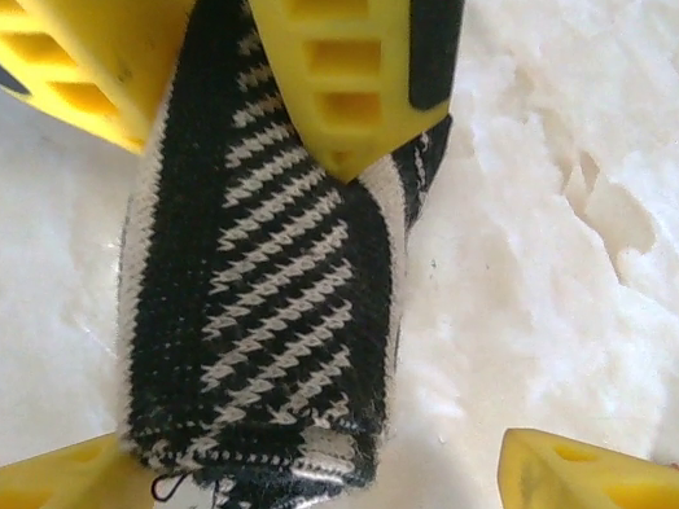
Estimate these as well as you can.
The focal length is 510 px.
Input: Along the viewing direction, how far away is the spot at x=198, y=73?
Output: 8.5cm.
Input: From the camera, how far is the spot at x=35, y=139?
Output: 12.1cm.
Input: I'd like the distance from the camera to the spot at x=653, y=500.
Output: 7.5cm.
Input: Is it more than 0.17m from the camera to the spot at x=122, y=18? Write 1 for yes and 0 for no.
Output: 0
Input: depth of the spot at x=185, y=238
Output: 7.8cm.
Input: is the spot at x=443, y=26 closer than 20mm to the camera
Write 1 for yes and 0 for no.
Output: 0
